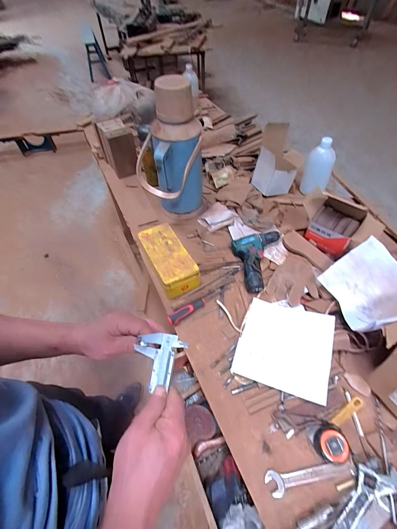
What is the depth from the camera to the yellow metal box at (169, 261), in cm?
77.5
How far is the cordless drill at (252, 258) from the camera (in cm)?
76.6
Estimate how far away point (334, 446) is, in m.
0.472
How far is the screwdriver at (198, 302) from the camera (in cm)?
70.8
